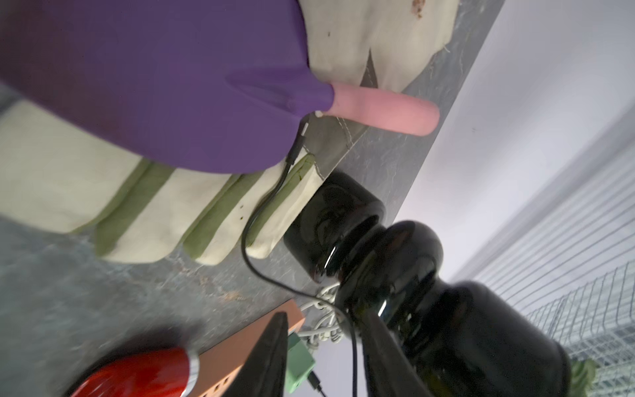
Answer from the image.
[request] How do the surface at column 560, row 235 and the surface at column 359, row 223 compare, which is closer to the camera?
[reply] The surface at column 359, row 223 is closest.
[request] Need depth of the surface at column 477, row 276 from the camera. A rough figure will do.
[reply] Around 19 inches.
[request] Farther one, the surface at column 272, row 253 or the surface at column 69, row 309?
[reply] The surface at column 272, row 253 is the more distant one.
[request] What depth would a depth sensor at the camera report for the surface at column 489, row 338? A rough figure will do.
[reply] 5 inches.
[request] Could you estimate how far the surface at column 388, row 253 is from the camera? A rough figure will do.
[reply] Approximately 6 inches.
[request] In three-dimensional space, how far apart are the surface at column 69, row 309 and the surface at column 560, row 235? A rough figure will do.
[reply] approx 22 inches
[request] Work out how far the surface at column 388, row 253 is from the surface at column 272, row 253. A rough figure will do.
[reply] roughly 4 inches
